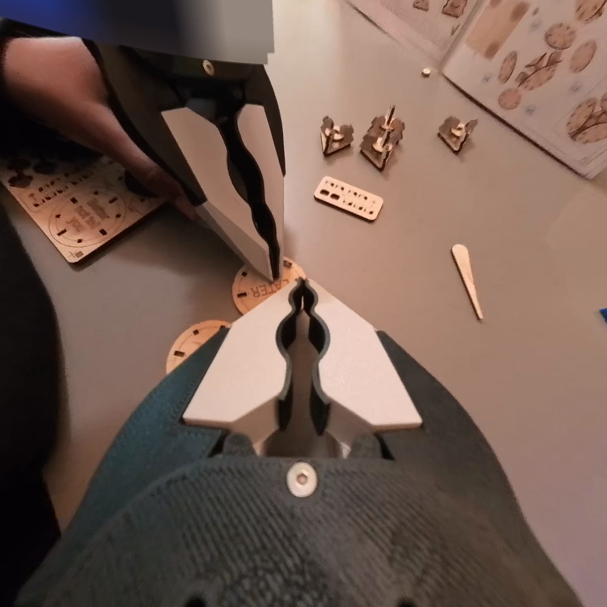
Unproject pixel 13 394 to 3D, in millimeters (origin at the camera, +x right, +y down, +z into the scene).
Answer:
(-146, 46, 128)

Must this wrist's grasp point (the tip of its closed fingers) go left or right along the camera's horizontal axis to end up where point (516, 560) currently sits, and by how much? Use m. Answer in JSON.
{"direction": "right", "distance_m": 0.034}

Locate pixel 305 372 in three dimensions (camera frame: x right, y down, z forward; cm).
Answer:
(0.1, 4.4, 16.0)

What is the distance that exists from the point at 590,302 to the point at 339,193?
20.4cm

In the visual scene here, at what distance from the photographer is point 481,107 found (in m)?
0.260

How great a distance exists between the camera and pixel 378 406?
0.068 metres

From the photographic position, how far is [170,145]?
4.64 inches

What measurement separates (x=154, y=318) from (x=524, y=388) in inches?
9.60

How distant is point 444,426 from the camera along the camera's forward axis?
0.208 ft

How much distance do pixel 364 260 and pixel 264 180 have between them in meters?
0.089

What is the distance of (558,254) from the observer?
0.201 metres

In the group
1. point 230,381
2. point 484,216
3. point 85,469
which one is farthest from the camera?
point 484,216

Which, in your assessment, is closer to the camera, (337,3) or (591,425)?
(591,425)

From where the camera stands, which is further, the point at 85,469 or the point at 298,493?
the point at 85,469

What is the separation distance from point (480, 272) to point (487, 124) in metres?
0.172

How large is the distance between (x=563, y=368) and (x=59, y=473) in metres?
0.308

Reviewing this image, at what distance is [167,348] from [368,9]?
43.8 cm

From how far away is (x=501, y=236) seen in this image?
205 mm

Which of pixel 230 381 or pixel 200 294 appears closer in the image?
pixel 230 381

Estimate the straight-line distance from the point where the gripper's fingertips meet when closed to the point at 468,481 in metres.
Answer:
0.117

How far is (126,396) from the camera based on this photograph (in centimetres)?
15.0

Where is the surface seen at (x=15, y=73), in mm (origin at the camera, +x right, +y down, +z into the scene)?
(-159, -127, 140)

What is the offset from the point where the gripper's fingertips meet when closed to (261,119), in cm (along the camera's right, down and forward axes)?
(-2.5, -9.4, -0.4)

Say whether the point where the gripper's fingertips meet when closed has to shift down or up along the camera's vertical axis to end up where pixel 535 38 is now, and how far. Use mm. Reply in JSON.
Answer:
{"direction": "up", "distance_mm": 212}

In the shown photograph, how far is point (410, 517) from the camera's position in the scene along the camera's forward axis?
0.148ft

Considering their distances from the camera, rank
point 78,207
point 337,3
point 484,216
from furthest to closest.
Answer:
point 337,3, point 484,216, point 78,207

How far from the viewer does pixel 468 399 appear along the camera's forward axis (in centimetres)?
15.9
